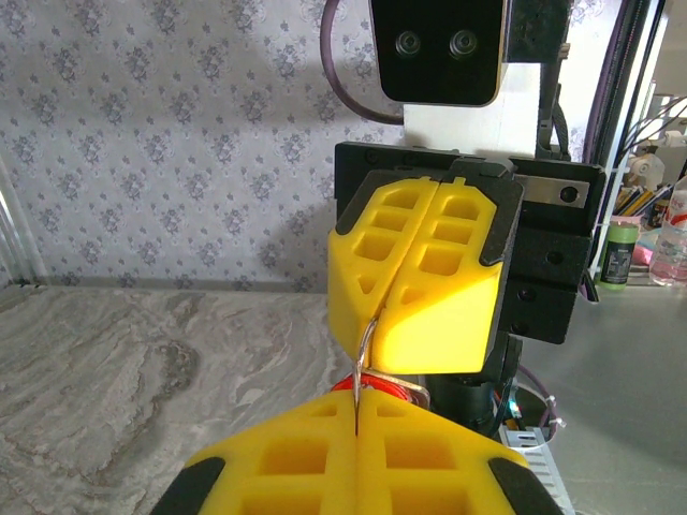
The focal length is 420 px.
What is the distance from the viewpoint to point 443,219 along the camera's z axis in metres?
0.123

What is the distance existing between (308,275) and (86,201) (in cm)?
42.2

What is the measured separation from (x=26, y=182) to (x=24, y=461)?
0.524 metres

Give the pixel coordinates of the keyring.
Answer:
(376,384)

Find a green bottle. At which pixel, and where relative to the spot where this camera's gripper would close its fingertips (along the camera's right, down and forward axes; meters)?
[614, 252], offset (0.432, -0.044, 0.588)

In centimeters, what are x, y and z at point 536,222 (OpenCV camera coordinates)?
(7.0, -1.3, 15.7)

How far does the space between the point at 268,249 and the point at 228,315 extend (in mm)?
160

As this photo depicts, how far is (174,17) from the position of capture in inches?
24.02

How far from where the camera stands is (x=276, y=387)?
1.705 ft

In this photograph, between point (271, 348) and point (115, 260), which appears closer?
point (271, 348)

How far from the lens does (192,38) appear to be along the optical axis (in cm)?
62.1

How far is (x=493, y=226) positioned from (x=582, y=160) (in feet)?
2.102

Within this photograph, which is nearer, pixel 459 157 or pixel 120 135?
pixel 459 157

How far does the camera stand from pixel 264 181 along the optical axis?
0.714 meters

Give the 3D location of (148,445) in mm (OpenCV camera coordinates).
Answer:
(-214, 200, 445)

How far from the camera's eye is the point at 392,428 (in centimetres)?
7.3

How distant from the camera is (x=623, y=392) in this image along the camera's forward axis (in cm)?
50.4

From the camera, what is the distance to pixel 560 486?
0.400 metres

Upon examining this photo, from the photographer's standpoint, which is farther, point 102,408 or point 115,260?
point 115,260
